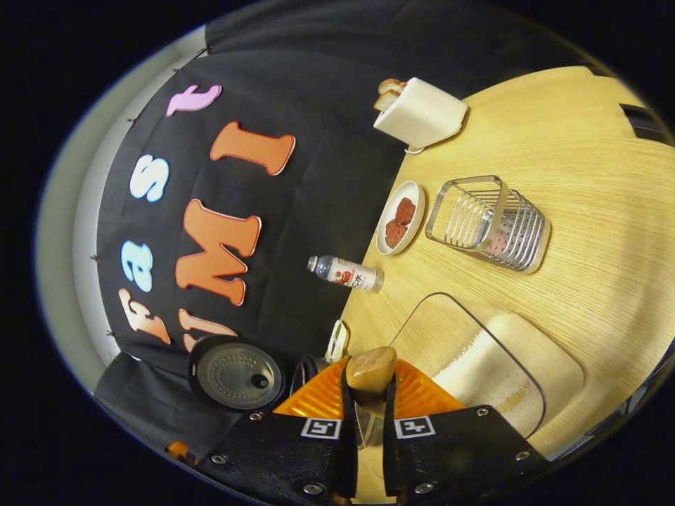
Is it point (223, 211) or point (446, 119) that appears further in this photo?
point (223, 211)

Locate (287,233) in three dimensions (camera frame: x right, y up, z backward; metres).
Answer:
(-0.170, 0.073, -0.743)

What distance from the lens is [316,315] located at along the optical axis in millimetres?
836

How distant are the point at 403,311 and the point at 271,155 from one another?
659mm

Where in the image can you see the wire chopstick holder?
(490, 221)

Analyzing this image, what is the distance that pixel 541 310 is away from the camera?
141mm

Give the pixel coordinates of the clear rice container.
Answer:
[490, 365]

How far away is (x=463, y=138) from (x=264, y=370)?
715 millimetres

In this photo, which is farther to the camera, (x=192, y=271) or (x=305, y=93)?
(x=192, y=271)

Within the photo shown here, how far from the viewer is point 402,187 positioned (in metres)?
0.539

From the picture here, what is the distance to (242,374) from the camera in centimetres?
39.8

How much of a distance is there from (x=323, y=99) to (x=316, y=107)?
0.047 meters

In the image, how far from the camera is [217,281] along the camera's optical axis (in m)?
0.747

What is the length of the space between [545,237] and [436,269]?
207 millimetres

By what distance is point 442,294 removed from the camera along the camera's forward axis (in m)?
0.307

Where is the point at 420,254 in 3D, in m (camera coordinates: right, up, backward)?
(0.160, -0.004, -0.412)

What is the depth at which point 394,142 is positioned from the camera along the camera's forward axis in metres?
0.684

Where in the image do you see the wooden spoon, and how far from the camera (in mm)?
(370, 370), 100 mm

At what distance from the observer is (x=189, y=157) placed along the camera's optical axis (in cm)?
62.2

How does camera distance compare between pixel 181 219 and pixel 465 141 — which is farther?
pixel 181 219
